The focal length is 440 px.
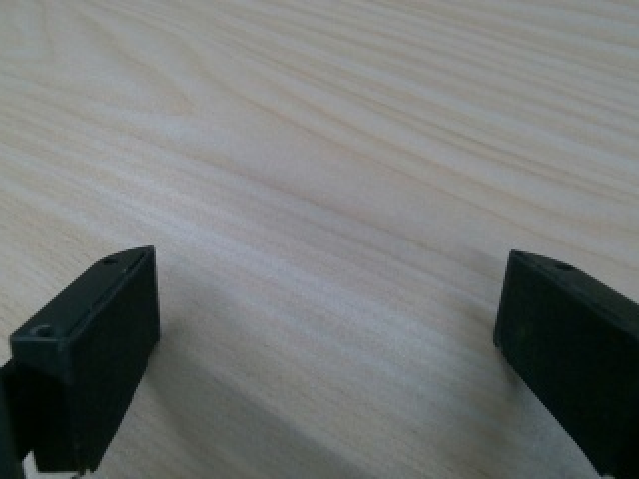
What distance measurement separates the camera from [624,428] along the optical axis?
66 mm

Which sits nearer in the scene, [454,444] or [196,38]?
[454,444]

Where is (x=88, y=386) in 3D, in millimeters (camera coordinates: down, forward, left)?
(20, 58, 32)

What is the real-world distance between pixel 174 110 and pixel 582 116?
130 millimetres

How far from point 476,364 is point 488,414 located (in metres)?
0.01

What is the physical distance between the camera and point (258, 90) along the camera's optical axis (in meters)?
0.14

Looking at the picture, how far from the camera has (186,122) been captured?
0.13m

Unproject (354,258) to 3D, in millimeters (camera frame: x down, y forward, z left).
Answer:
(5, 115, -9)

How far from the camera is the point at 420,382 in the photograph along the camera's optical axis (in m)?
0.10

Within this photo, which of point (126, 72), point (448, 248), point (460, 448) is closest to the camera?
point (460, 448)

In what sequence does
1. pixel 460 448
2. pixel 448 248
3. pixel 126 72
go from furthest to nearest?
pixel 126 72, pixel 448 248, pixel 460 448

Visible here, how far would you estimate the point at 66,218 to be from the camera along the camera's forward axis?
11.4cm

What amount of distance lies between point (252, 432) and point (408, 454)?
3.3cm

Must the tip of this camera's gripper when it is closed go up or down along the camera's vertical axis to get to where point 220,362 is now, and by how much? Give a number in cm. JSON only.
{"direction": "down", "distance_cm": 2.2}

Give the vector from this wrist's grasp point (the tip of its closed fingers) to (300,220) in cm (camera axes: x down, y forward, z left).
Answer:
(-1.2, 0.7, 0.5)

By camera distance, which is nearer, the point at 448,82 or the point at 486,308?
the point at 486,308

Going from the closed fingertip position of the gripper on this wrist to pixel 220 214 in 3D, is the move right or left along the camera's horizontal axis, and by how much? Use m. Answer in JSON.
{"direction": "left", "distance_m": 0.027}

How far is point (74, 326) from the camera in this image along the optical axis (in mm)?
56

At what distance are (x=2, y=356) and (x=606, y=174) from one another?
6.64 inches

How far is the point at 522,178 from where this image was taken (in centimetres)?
13.2

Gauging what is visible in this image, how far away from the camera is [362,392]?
0.324 ft

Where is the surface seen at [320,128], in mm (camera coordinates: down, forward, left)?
(-34, 135, 0)

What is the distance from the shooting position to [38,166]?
12.1 cm

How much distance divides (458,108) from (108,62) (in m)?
0.12

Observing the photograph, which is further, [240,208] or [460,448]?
[240,208]

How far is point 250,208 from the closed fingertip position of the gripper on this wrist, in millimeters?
25

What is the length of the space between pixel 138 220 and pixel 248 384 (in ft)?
0.18
